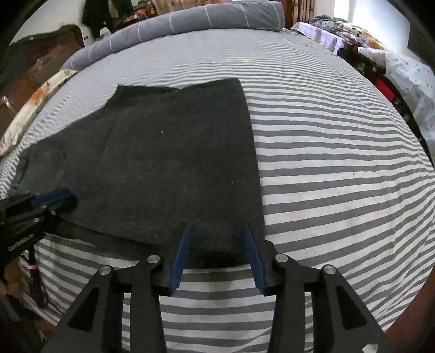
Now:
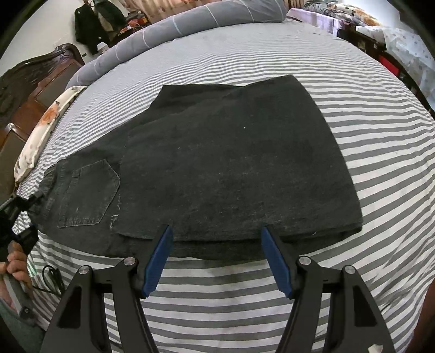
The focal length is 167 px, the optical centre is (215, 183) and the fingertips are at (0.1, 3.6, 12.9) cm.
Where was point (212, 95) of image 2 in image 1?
[152, 97]
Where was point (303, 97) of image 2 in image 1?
[236, 101]
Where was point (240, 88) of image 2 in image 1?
[176, 91]
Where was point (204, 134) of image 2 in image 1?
[128, 136]
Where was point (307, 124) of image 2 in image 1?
[228, 129]
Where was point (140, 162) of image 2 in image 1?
[80, 155]
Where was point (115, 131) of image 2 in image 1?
[76, 123]
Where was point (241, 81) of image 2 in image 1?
[187, 84]
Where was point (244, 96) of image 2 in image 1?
[177, 99]
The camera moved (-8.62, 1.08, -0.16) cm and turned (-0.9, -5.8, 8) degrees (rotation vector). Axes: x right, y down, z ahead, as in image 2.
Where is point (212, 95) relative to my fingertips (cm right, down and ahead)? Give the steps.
Match in image 1: (152, 97)
Lens distortion: too large to triangulate
Depth by eye ≈ 22.6 cm
Right of the camera ≈ -0.5 cm
Down from the camera ≈ -13.3 cm
From the fingertips = (right, down, depth) − fingertips = (-0.5, -13.3, 22.6) − (0.1, 3.6, 12.9) = (-0.6, -16.9, 9.7) cm
Would closing now pinch that exact spot? no
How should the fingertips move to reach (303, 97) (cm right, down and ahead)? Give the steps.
Match in image 1: (236, 101)
Lens distortion: too large to triangulate
Depth by eye ≈ 18.6 cm
Right of the camera ≈ 12.2 cm
Down from the camera ≈ -11.9 cm
From the fingertips = (right, down, depth) − fingertips = (12.2, -11.9, 18.6) − (0.1, 3.6, 12.9) = (12.1, -15.5, 5.7) cm
Would closing now pinch that exact spot? no
